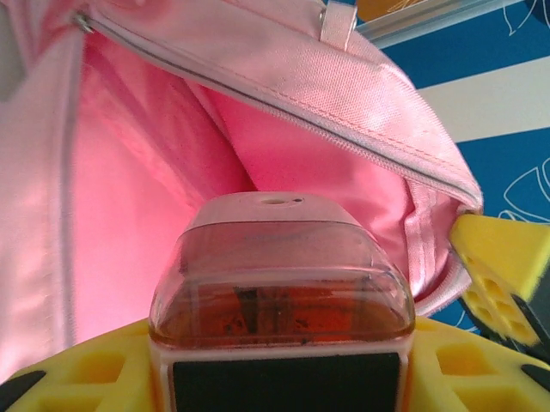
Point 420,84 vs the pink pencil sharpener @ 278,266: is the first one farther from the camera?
Yep

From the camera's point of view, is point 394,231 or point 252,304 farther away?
Point 394,231

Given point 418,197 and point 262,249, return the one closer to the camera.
Point 262,249

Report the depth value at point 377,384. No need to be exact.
Roughly 6cm

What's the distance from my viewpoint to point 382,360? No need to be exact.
Roughly 6cm

